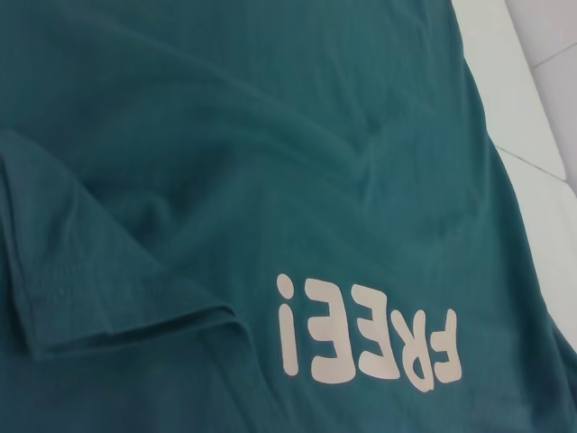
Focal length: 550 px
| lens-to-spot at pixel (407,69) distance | 0.485 meters. |
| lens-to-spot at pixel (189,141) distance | 0.259 meters. |
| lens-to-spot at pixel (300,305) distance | 0.282 meters. |
